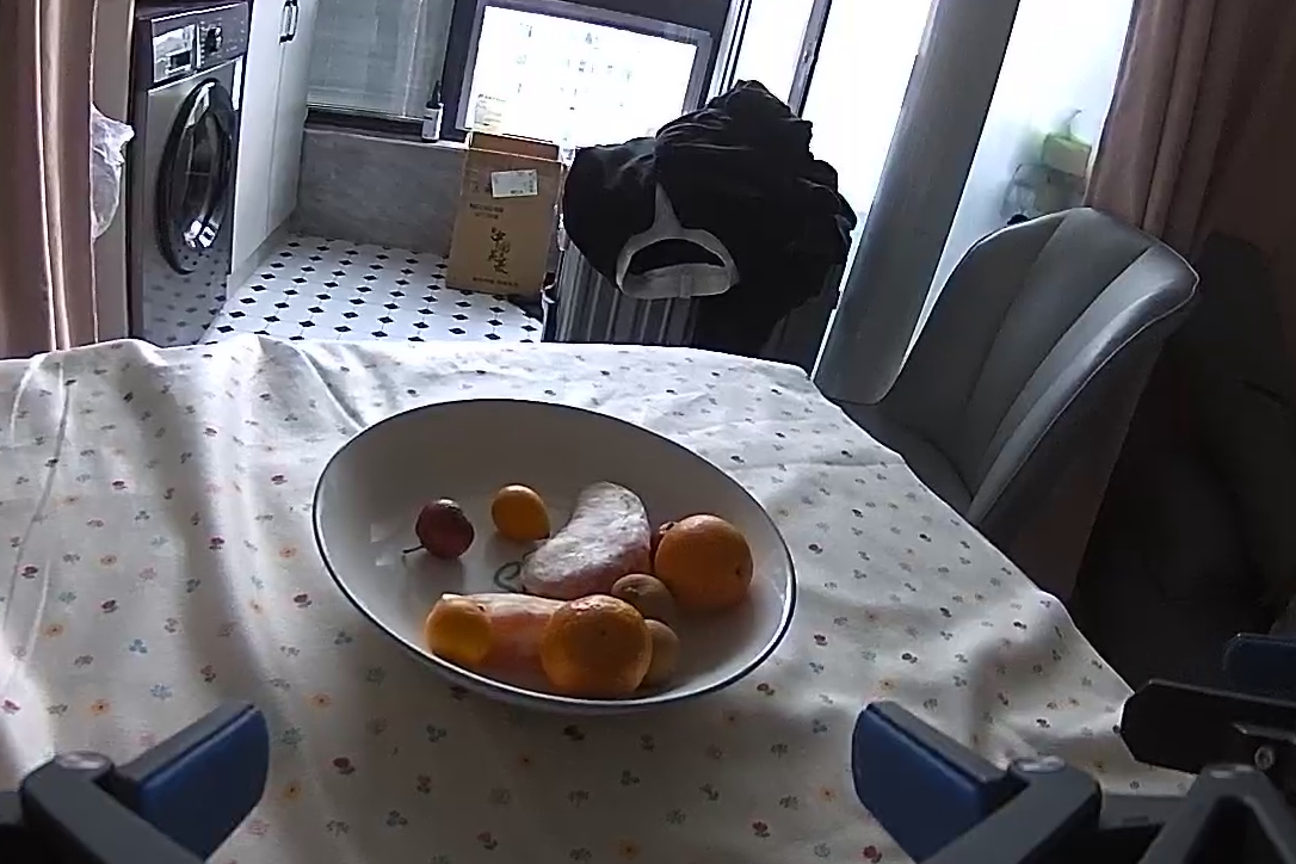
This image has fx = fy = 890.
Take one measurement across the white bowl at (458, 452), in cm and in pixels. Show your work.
True size ≈ 20.4 cm
Edge pixels: (315, 495), (789, 619)
Size in the image = sqrt((789 - 315)^2 + (619 - 495)^2) = 490 px
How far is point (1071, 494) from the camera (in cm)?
125.1
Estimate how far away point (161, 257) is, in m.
1.675
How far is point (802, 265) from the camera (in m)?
1.278
